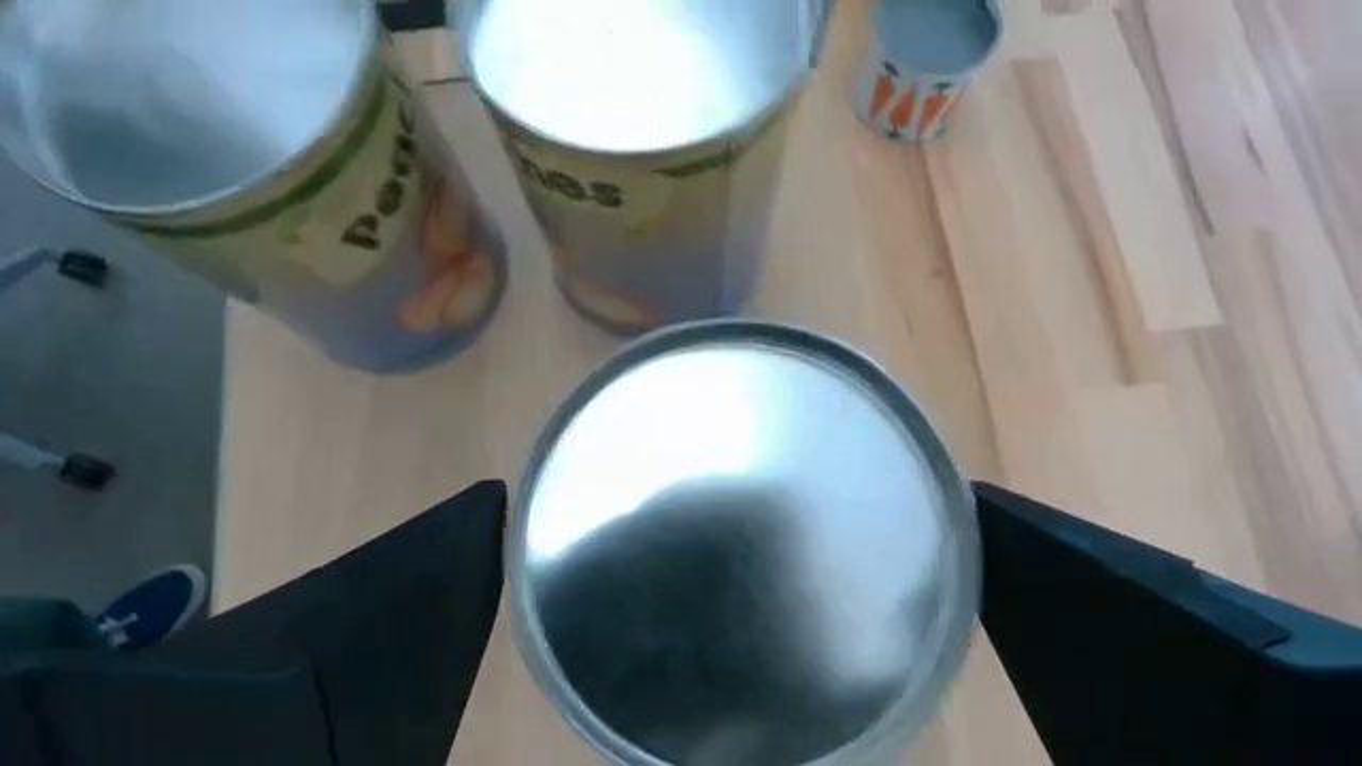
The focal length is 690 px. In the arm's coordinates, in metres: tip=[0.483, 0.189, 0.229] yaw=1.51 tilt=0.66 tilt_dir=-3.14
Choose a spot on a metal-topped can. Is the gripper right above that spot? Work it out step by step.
Metal-topped can: at (735, 530)
Where the gripper would land: (744, 504)
Gap right in the picture ≈ -0.002 m
Gap up in the picture ≈ -0.005 m
Picture right, in the arm's axes = (cos(yaw), sin(yaw)) = (cos(1.51), sin(1.51)) = (0.061, 0.998)
Picture up, in the arm's axes = (-sin(yaw), cos(yaw)) = (-0.998, 0.061)
Move = gap right × picture right + gap up × picture up = -0.002 × (0.061, 0.998) + (-0.005) × (-0.998, 0.061) = (0.005, -0.002) m
Goal = tip + move = (0.483, 0.189) + (0.005, -0.002) = (0.488, 0.187) m
Distance to move = √(0.005² + (-0.002)²) = 0.005 m
Lined up (within 0.02 m)? 0.005 < 0.02, so yes
